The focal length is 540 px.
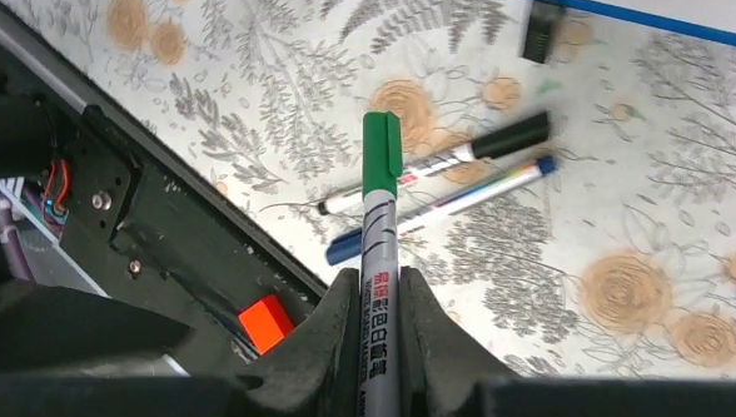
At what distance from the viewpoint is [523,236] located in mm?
280

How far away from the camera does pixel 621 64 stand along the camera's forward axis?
246 mm

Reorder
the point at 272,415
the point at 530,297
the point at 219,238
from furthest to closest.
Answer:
the point at 219,238, the point at 530,297, the point at 272,415

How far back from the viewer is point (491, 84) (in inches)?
10.79

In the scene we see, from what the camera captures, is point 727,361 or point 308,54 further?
point 308,54

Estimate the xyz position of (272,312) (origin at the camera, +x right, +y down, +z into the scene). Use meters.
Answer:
(-0.061, 0.067, 0.348)

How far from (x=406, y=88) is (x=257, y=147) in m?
0.11

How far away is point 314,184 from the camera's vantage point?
332mm

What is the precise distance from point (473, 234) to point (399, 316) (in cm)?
18.1

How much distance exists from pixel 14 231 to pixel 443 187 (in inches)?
15.44

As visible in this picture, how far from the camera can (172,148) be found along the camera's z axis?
14.97 inches

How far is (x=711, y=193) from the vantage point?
23.8 cm

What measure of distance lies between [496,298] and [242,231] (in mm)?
173

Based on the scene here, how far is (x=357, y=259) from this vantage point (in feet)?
1.07

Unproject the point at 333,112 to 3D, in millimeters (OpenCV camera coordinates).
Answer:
(-20, -56, 317)

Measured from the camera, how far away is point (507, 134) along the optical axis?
0.870ft

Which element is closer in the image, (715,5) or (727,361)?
(715,5)
